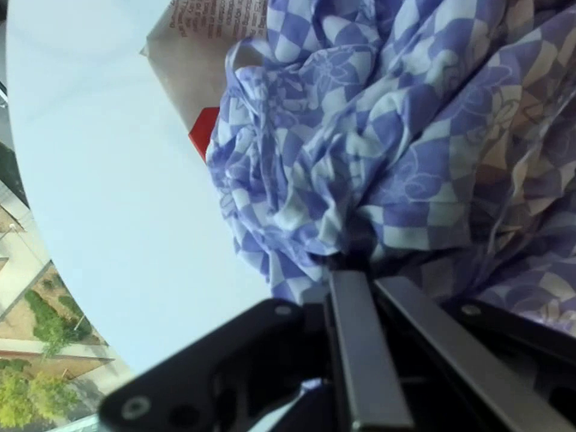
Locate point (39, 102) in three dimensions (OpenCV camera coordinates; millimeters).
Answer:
(-220, -100, 379)

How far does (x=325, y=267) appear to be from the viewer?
15.2 centimetres

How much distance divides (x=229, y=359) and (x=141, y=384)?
0.019 meters

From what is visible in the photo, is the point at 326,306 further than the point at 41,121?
No

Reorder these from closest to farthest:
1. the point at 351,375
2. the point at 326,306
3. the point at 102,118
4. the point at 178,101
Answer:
the point at 351,375 → the point at 326,306 → the point at 178,101 → the point at 102,118

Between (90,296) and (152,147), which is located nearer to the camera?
(152,147)

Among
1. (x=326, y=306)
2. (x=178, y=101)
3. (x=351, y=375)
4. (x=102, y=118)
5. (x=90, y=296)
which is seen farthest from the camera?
(x=90, y=296)

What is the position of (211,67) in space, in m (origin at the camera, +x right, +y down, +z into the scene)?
(-0.049, -0.095, 0.281)

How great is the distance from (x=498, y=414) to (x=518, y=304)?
8.5 centimetres

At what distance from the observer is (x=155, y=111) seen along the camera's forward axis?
36.1cm

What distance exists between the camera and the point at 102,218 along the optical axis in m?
0.454

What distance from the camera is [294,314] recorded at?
117mm

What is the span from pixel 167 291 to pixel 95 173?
16.6 centimetres

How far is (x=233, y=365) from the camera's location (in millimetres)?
95

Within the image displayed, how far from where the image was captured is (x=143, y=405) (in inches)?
3.21

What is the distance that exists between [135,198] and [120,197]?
0.017 meters

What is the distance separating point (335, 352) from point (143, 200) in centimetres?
36.8

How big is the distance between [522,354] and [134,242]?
42.3 centimetres

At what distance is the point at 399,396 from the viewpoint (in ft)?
0.261

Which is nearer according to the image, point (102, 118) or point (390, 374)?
point (390, 374)

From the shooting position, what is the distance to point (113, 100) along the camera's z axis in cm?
36.2

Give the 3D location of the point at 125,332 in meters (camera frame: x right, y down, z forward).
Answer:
(-0.218, 0.156, 0.580)

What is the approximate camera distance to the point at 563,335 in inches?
4.47
